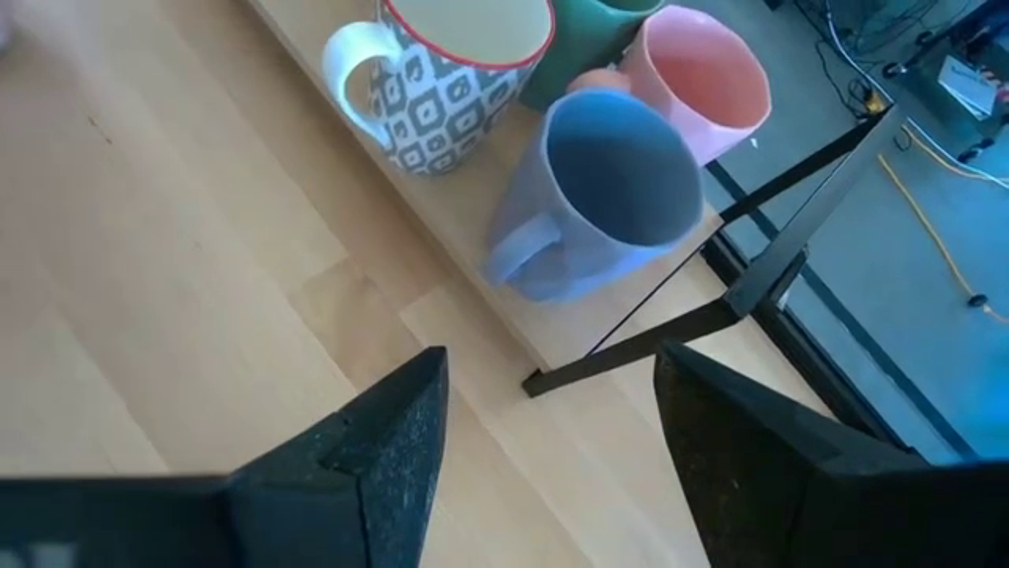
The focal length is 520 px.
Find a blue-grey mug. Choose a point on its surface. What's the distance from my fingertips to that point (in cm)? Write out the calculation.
Where the fingertips would meet: at (557, 374), depth ~ 10.9 cm
Blue-grey mug: at (601, 207), depth ~ 29.1 cm
Ahead = object depth - fingertip depth = 29.1 - 10.9 = 18.2 cm
Right of the fingertips ~ 4.3 cm
Down from the fingertips ~ -6.3 cm
Distance = sqrt(ahead**2 + right**2 + down**2) = sqrt(18.2**2 + 4.3**2 + (-6.3)**2) = 19.7 cm
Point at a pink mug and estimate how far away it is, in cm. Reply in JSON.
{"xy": [691, 68], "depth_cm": 31.6}
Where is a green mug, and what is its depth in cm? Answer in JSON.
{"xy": [596, 22], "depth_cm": 28.8}
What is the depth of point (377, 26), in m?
0.220
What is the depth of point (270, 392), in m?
0.277
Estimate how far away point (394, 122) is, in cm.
26.3
